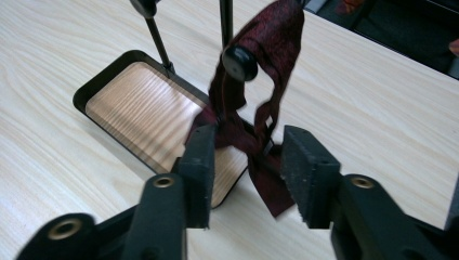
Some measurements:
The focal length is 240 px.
width of the round peg knob in scene:
14 mm.
camera depth of the round peg knob:
76 mm.
